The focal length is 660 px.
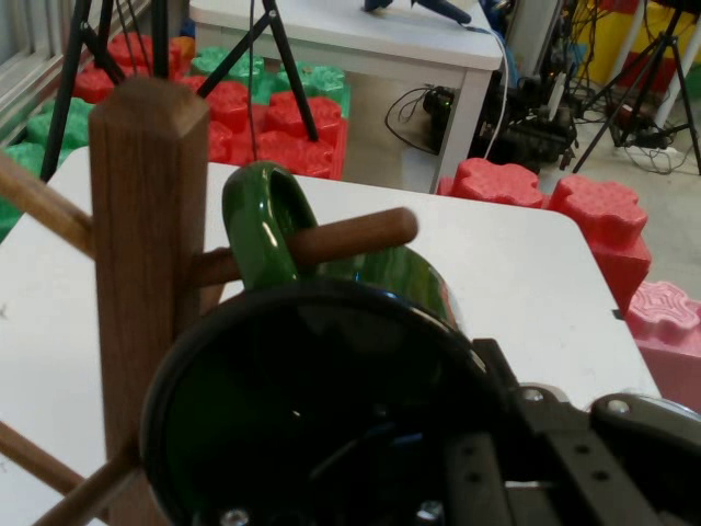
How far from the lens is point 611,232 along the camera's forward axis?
935 mm

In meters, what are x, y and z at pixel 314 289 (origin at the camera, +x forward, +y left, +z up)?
(0.140, 0.008, -0.006)

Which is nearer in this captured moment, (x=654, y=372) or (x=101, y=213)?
(x=101, y=213)

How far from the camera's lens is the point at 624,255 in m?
0.94

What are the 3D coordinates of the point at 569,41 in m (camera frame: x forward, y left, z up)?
(2.175, -0.709, 0.722)

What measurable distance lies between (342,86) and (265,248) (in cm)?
111.2

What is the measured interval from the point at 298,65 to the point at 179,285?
3.757 ft

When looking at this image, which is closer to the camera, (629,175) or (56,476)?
(56,476)

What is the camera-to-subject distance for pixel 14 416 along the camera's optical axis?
47.0 cm

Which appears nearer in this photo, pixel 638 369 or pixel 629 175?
pixel 638 369

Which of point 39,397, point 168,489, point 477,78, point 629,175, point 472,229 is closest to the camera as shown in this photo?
point 168,489

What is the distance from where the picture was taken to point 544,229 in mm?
782

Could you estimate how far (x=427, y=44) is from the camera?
49.44 inches

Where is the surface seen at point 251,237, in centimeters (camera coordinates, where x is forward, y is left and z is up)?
(15.3, 2.3, 0.6)

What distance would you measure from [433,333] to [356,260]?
35 mm

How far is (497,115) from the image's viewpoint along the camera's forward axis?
2.05m

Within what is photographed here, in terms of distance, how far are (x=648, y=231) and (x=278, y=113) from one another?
1.46 meters

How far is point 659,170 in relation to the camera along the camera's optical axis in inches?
96.43

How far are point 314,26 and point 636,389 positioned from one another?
0.91 metres

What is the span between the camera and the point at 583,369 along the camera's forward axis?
591 mm

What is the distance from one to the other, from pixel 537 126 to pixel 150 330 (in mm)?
2065

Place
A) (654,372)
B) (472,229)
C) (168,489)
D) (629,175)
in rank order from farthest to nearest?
(629,175) > (654,372) > (472,229) > (168,489)

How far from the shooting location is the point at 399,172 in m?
2.09
